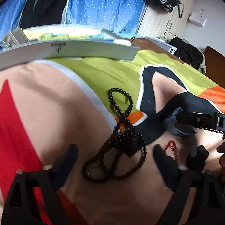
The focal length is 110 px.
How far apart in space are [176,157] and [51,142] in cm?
20.8

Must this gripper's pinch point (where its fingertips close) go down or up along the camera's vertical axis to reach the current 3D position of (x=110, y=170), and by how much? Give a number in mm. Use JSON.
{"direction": "down", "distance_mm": 36}

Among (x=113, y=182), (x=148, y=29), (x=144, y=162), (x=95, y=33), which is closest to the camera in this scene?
(x=113, y=182)

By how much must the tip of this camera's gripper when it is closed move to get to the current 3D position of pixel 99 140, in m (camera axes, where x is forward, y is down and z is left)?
(0.007, -0.004, 0.018)

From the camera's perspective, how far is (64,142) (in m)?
0.117

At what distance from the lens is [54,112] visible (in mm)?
119

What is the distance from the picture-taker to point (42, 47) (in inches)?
4.43

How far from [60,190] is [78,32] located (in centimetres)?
43.5

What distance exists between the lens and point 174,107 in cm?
21.3

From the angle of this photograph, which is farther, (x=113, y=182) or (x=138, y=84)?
(x=138, y=84)

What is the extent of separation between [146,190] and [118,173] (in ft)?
0.146

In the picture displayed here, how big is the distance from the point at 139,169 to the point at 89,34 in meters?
0.426

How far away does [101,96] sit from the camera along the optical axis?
14.6 cm

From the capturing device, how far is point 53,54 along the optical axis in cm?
13.6

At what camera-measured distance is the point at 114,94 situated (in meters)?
0.158

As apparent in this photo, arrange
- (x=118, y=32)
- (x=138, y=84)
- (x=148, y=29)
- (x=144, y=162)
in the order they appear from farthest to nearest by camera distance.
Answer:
(x=148, y=29) > (x=118, y=32) > (x=138, y=84) > (x=144, y=162)

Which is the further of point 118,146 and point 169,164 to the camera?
point 118,146

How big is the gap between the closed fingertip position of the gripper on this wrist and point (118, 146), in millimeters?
16

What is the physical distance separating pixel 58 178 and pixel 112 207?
8.3 cm

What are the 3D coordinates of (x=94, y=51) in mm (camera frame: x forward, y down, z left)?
(167, -110, 33)

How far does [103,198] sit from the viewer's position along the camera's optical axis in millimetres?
101

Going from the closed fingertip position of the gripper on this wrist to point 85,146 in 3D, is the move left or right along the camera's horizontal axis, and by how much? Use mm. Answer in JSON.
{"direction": "left", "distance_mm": 36}

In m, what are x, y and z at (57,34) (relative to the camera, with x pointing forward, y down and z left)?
(0.249, -0.267, 0.187)

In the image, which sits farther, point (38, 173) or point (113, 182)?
point (113, 182)

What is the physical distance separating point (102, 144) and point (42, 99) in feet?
0.331

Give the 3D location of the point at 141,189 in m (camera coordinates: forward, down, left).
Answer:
(0.106, 0.098, -0.037)

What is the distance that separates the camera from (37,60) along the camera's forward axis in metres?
0.128
